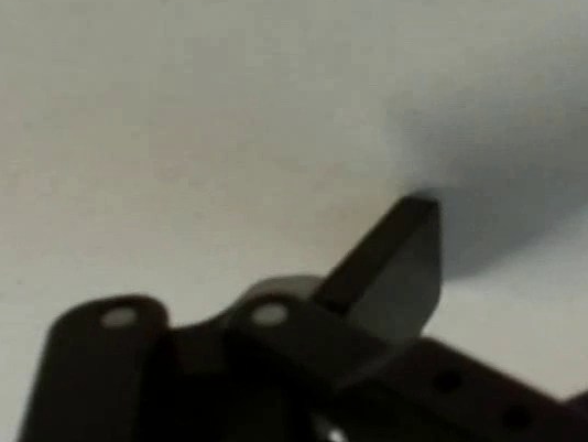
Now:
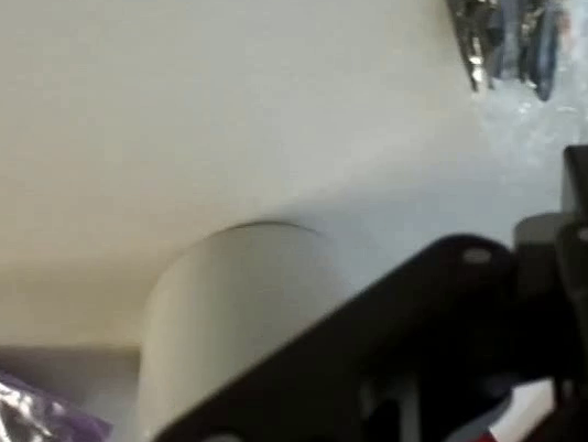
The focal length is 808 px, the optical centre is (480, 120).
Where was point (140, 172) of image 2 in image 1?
out of view
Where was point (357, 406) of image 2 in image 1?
on the gripper
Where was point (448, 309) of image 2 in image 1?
on the gripper
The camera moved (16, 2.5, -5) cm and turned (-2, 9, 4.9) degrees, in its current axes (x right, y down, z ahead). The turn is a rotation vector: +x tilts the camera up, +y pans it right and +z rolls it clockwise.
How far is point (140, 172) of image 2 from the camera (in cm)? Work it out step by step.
In image 1: out of view, so can't triangulate
Estimated depth: about 25.6 cm
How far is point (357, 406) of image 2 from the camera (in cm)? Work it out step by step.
In image 1: it moves with the camera, so can't triangulate
Estimated depth: about 9.1 cm
